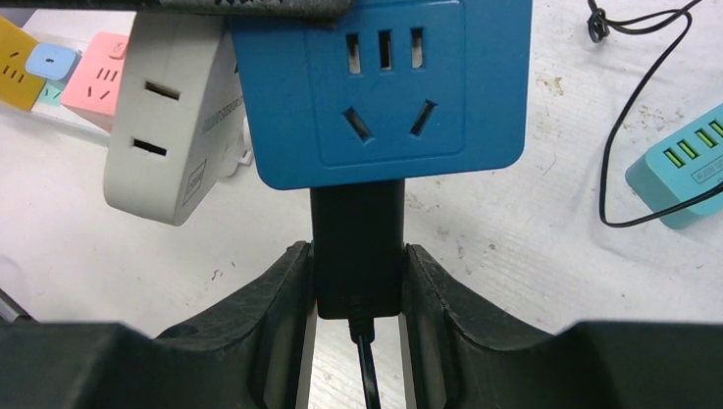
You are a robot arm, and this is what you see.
The distance between the lens and point (598, 28) is 29.7 centimeters.
Of point (254, 177) and point (407, 130), the one farther from the camera is point (254, 177).
The z-distance from the camera to point (540, 68) is 31.0 centimeters.
Point (418, 386) has a depth from the camera of 10.3 centimeters.
The scene depth at point (667, 79) is 28.6 centimeters.
distance from point (598, 28) to point (254, 177) is roughly 27.7 centimeters
The camera sees point (460, 66) at a depth of 8.5 centimeters.
